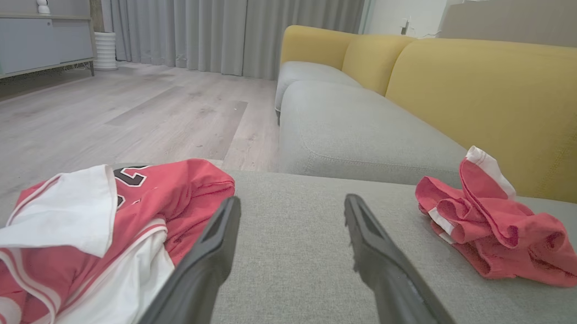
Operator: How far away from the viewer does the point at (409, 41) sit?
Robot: Approximately 158.4 centimeters.
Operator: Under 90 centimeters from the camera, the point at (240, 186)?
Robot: yes
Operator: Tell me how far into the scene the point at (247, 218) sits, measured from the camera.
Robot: About 31.9 centimeters from the camera.
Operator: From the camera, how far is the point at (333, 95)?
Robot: 120.4 centimeters from the camera.
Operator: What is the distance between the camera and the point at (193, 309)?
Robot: Estimated at 6.2 centimeters.
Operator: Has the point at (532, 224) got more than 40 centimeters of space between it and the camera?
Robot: no
